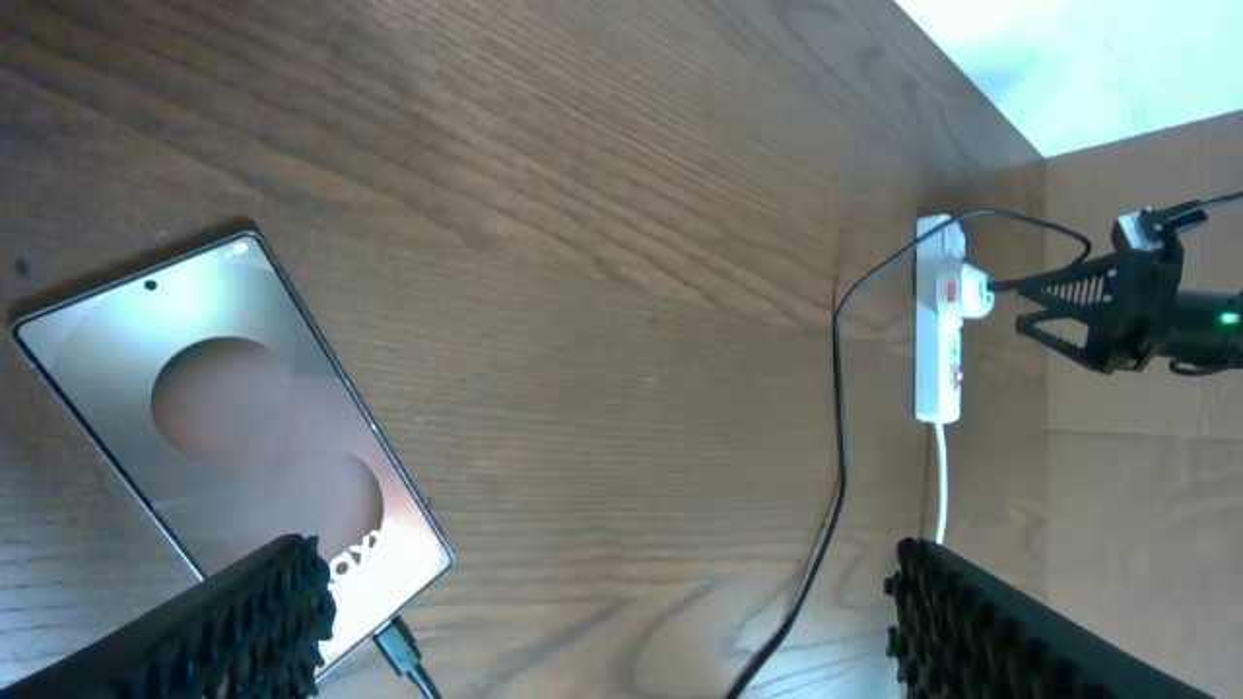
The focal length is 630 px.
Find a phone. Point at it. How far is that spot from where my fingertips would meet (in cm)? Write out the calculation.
Where the fingertips would meet: pixel (621, 573), depth: about 9.5 cm
Phone: pixel (183, 358), depth: about 21.7 cm
Forward = object depth - fingertip depth = 21.7 - 9.5 = 12.2 cm
Right of the fingertips: about -15.4 cm
Down from the fingertips: about -3.1 cm
Distance = sqrt(forward^2 + right^2 + down^2) = sqrt(12.2^2 + (-15.4)^2 + (-3.1)^2) = 19.9 cm
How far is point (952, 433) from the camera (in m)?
0.684
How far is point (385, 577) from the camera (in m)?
0.262
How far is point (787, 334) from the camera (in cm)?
48.0
